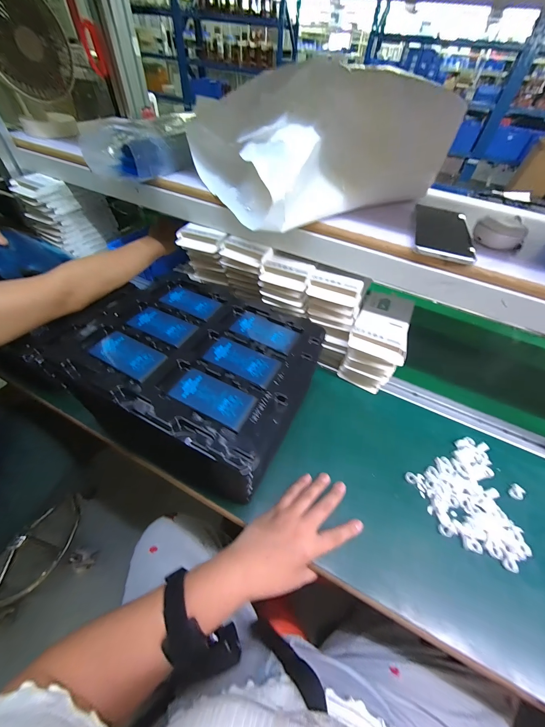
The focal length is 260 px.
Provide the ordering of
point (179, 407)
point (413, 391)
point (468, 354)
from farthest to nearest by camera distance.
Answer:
1. point (468, 354)
2. point (413, 391)
3. point (179, 407)

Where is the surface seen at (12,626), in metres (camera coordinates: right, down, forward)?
(-0.725, 0.734, 0.737)

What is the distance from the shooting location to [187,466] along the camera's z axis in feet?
1.650

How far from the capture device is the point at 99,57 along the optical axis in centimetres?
65.4

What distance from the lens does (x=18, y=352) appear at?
0.401 m

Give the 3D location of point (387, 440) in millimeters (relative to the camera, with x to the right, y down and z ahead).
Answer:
(184, 124, 424)

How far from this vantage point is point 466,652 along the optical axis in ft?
0.924

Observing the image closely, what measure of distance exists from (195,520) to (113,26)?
3.803ft

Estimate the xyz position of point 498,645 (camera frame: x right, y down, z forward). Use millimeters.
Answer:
(244, 305, 286)

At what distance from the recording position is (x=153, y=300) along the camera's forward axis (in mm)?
386

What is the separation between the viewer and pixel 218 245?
441mm

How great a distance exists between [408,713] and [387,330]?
508 millimetres

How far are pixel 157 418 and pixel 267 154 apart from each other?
0.336 metres

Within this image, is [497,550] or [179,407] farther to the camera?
[497,550]

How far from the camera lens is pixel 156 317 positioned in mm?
359

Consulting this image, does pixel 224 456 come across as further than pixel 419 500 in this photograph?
No

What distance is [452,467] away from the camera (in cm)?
39.8

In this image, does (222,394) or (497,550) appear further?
(497,550)

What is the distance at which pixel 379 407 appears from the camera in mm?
461

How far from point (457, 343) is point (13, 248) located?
1080 millimetres

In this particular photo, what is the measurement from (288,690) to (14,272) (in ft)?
2.240

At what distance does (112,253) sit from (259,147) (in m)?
0.308

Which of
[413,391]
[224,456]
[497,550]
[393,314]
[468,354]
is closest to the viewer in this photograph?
[224,456]
